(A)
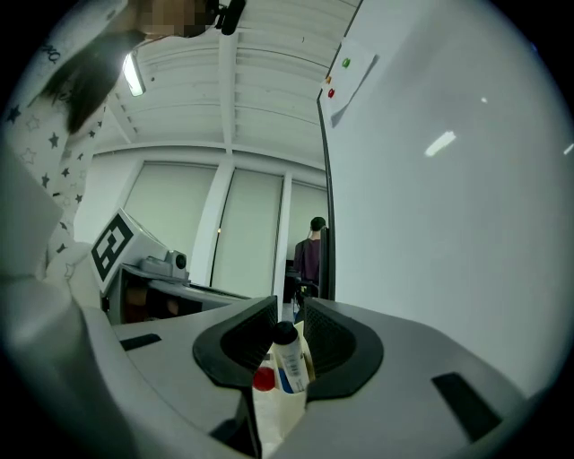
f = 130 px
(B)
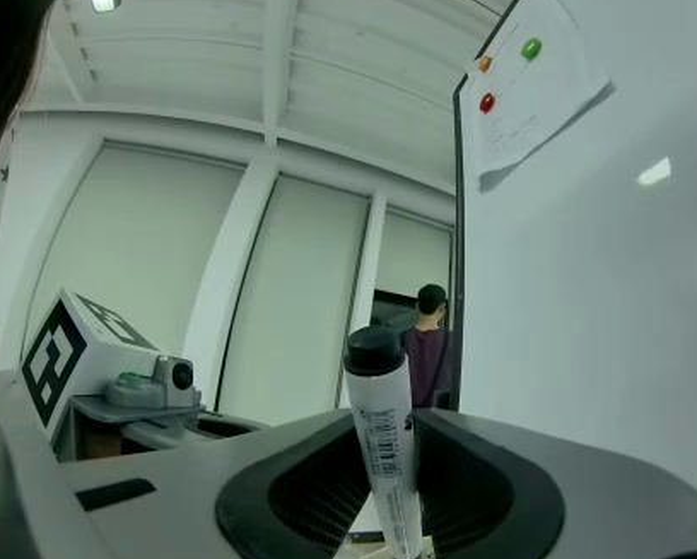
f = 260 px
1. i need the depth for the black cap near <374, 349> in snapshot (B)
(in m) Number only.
0.07
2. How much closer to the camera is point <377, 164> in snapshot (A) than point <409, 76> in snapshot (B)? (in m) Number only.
1.08
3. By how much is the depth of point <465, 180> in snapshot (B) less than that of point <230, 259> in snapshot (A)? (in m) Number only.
1.17
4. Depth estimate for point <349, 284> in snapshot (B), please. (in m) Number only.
1.74
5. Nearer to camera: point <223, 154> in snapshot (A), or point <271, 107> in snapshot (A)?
point <271, 107> in snapshot (A)
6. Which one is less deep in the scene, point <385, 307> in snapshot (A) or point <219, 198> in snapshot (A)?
point <385, 307> in snapshot (A)
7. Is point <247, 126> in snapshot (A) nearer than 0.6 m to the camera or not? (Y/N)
N
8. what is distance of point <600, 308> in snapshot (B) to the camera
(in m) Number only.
0.11
